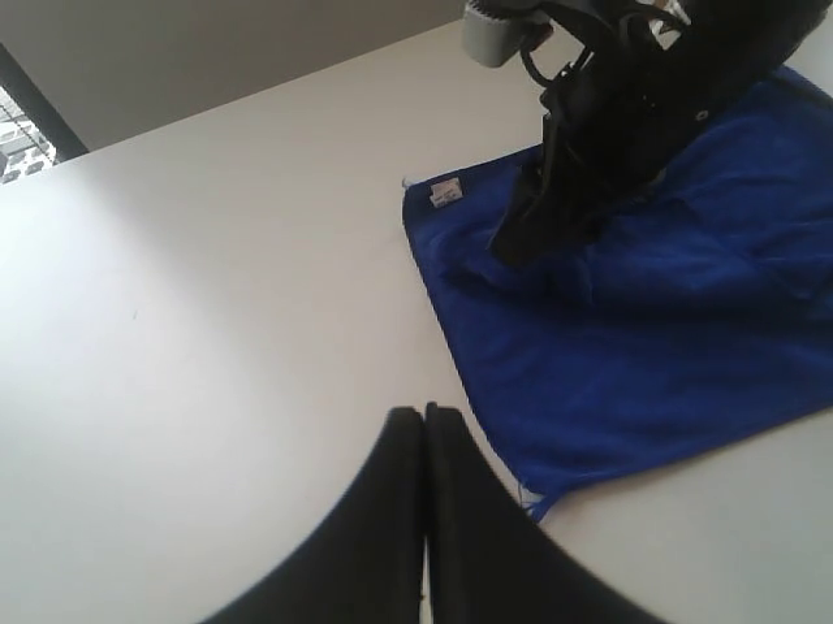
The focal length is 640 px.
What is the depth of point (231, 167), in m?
0.65
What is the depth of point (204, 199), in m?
0.63
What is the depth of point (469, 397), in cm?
39.6
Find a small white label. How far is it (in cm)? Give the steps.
Location: (447, 194)
Edges: (429, 198), (460, 187)
Size in pixels = sqrt((460 - 429)^2 + (198 - 187)^2) = 33 px
Actual size ≈ 2.7 cm
Depth = focal length * actual size / size in pixels = 640 * 2.7 / 33 = 52.4 cm
